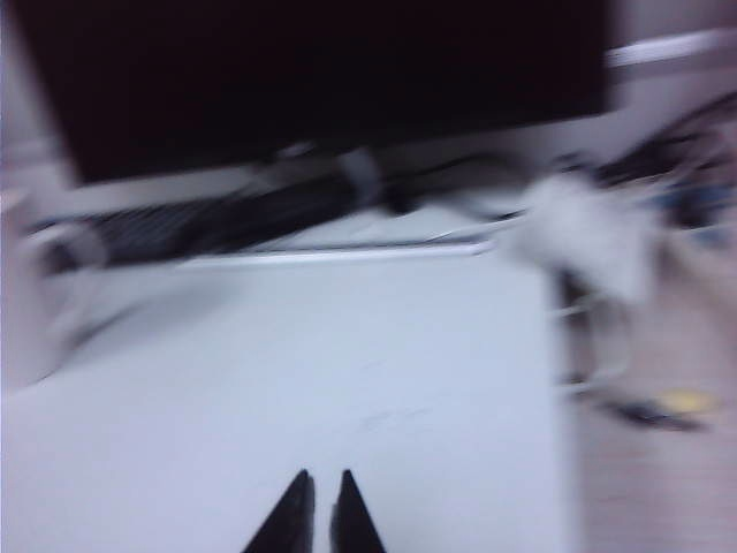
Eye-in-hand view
Input: From where this photo was taken, how far away is the surface at x=187, y=349 in inches?
Output: about 15.2 inches
Input: From where this photo was taken, how far away is the surface at x=261, y=406 in inches?
Output: about 12.3 inches
Input: From where this photo was taken, how far away is the surface at x=296, y=361 in inches?
Output: about 13.7 inches
